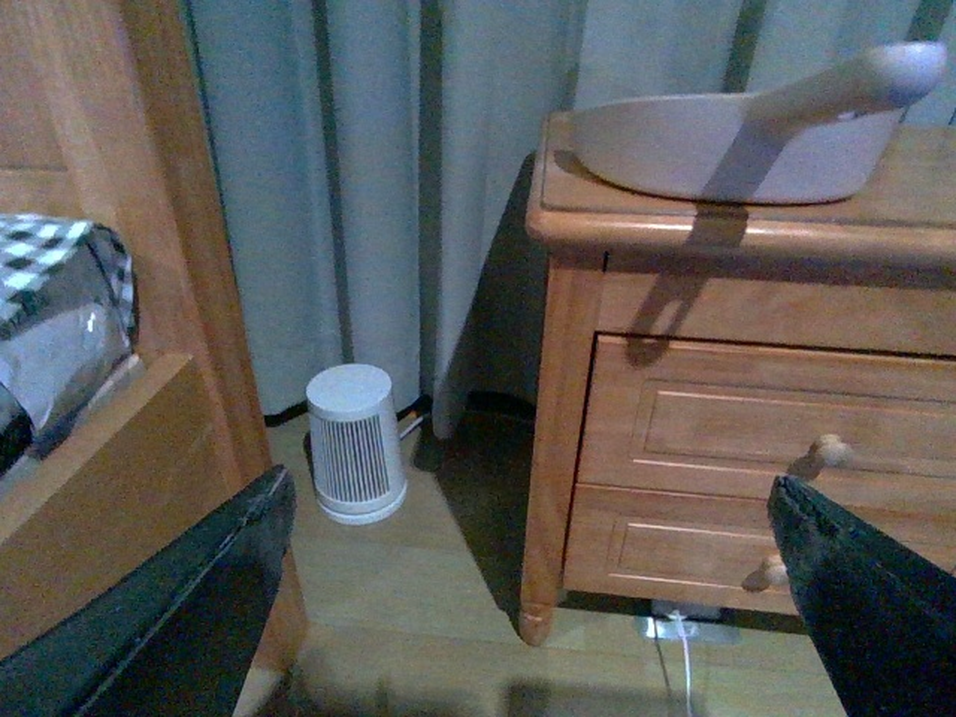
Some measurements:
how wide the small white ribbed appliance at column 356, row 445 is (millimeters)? 121 millimeters
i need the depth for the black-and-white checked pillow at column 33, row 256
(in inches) 13.2 inches
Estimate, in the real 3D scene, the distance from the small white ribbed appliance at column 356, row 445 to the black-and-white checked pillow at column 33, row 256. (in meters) 0.486 meters
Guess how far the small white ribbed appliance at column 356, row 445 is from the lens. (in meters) 0.781 meters
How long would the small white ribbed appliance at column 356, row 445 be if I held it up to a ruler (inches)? 8.8 inches
